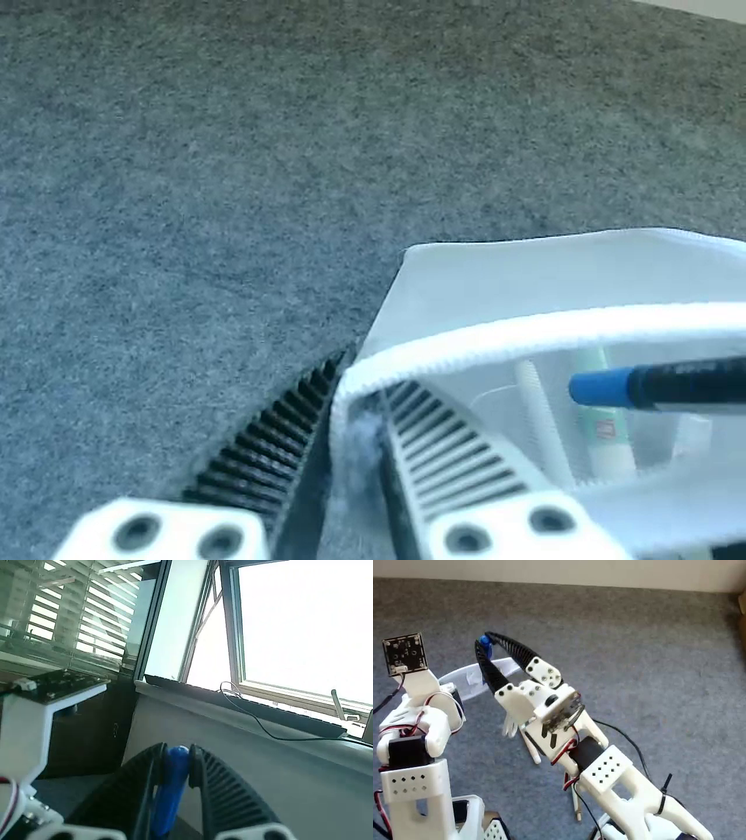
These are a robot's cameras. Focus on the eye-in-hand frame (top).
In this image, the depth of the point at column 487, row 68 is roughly 13.5 in.
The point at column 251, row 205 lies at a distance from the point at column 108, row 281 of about 3.4 in.
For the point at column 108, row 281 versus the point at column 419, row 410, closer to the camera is the point at column 419, row 410.
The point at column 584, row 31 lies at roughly 14.0 in from the camera.
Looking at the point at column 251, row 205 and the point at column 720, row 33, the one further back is the point at column 720, row 33.
